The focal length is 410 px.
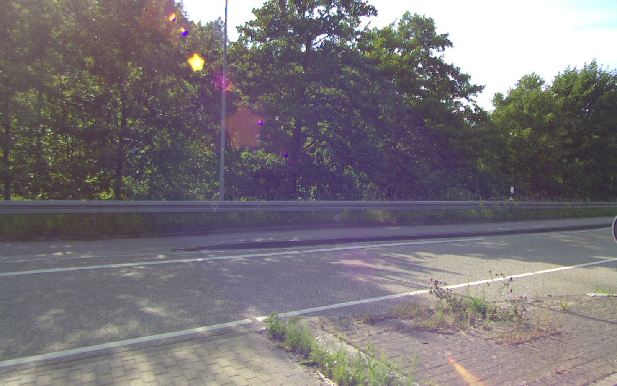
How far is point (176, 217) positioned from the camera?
36.7 ft

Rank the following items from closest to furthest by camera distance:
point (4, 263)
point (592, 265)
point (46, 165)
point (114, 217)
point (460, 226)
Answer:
point (4, 263)
point (592, 265)
point (114, 217)
point (46, 165)
point (460, 226)

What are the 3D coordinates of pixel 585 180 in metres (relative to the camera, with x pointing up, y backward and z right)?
(0.83, -28.63, 19.43)

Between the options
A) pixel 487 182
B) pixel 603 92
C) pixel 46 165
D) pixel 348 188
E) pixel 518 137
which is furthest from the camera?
pixel 603 92

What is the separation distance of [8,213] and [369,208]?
10.0 m

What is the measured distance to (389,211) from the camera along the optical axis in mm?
14535

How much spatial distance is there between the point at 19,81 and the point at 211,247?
26.2 feet

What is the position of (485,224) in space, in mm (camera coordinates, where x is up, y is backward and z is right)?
(-1078, -14793, 6376)

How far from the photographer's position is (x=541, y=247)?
10310 mm

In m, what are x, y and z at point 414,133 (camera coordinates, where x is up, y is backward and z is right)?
(3.18, -22.92, 5.93)

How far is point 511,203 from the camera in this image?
17.4 metres

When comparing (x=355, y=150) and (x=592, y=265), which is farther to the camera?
(x=355, y=150)

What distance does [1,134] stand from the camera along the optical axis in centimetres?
1208

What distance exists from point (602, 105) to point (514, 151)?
9.44 m

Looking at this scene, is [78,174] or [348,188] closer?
[78,174]

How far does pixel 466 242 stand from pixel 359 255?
4.01m

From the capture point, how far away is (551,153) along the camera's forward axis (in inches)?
1070

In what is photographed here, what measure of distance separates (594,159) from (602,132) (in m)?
2.20

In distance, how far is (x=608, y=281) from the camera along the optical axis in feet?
22.0

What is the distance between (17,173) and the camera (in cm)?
1129

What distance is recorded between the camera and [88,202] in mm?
10431

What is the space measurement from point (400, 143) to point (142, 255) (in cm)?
1744

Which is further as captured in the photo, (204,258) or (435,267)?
(204,258)
